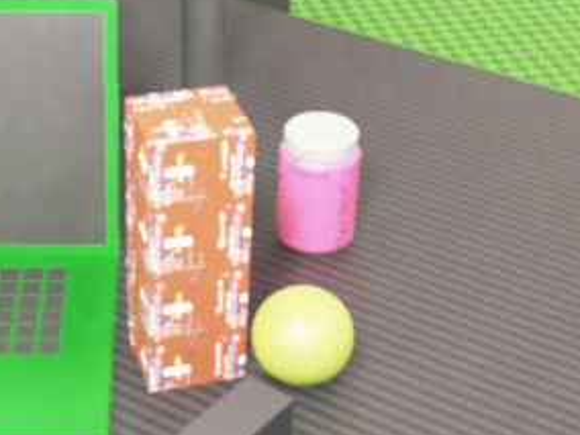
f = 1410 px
The distance between the lens and the jar at 317,182 is 115 cm.
Straight-line distance, the jar at 317,182 to the surface at 182,397: 22 cm.
In this image, the depth of the surface at 188,358 is roughly 103 cm.
The surface at 297,244 lies at roughly 119 cm from the camera.
The surface at 344,86 lies at roughly 145 cm from the camera.
The depth of the surface at 182,397 is 103 cm.
Along the camera's viewing axis, the surface at 464,358 is 109 cm out.
The camera sees the surface at 223,356 at a depth of 104 cm.
